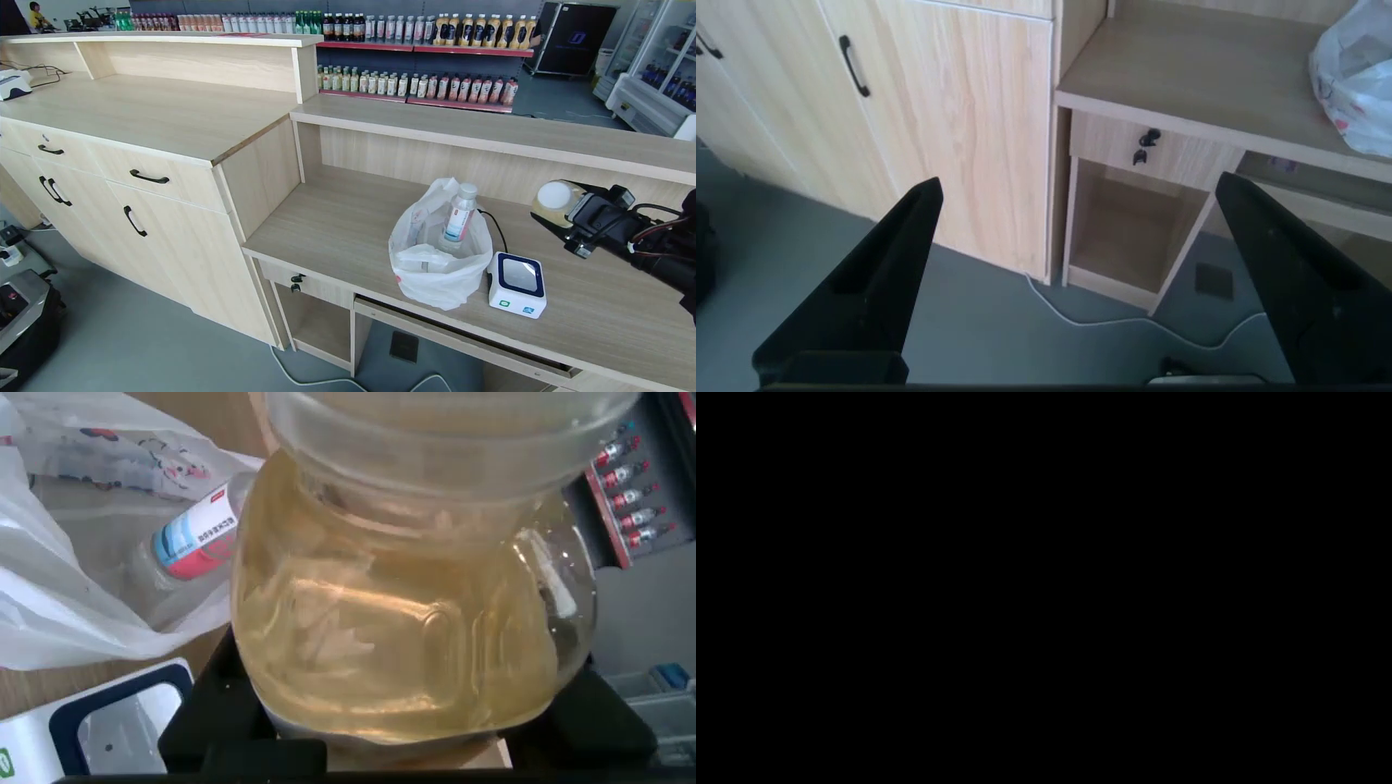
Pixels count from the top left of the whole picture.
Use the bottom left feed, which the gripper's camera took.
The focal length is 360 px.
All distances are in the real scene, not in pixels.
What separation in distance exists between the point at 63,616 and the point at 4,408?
0.118 metres

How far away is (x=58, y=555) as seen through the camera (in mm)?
223

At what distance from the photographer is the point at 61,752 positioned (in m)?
0.209

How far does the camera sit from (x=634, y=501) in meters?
1.680

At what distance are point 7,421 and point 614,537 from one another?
216.4 centimetres

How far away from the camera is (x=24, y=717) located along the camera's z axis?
0.681 feet

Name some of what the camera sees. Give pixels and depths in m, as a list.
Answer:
- bottle (186,539): 0.296 m

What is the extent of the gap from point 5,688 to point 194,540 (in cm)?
16.1

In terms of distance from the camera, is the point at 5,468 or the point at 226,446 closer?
the point at 5,468

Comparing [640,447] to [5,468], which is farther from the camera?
[640,447]

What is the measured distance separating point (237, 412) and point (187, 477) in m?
0.219

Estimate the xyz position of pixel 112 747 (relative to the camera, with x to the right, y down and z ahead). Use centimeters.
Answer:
(-15.6, 10.7, 23.1)

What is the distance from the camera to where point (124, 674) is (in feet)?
0.974

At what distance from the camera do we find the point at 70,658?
24.8 centimetres

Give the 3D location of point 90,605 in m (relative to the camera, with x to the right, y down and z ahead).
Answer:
(-0.171, 0.014, 0.233)

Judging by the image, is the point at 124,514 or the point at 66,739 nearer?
the point at 66,739

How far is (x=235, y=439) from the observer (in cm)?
52.9

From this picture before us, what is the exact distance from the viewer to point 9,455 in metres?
0.188
